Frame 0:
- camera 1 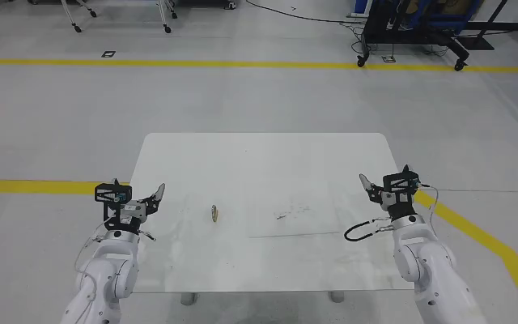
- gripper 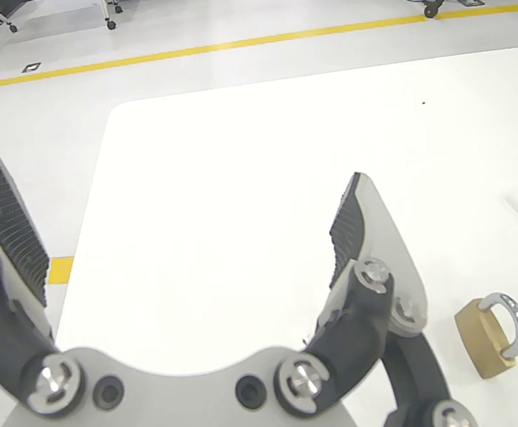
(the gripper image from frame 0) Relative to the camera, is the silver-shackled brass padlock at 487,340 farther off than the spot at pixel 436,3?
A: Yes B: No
B

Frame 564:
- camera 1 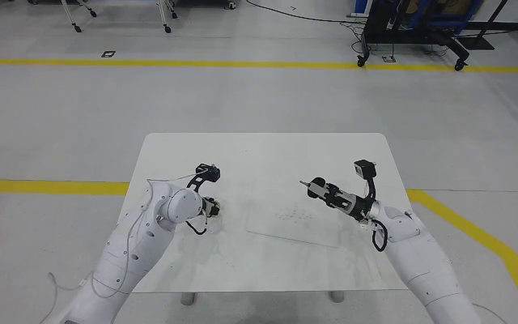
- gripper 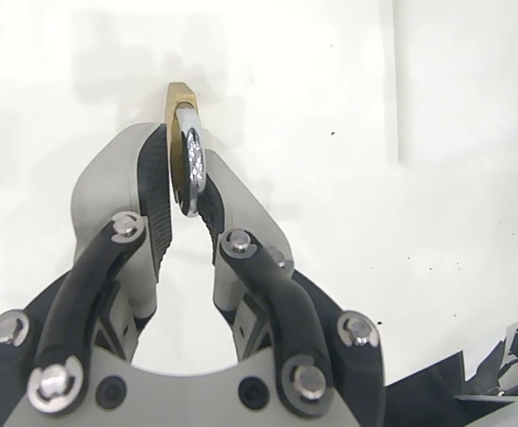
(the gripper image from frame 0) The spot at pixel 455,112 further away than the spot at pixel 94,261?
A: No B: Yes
B

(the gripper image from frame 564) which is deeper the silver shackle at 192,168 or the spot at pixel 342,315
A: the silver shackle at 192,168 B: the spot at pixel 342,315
A

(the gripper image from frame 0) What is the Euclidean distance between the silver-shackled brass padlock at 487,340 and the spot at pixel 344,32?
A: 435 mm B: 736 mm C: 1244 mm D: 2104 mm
D

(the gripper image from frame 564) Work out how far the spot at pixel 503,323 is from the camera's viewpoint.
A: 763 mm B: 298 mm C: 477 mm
B

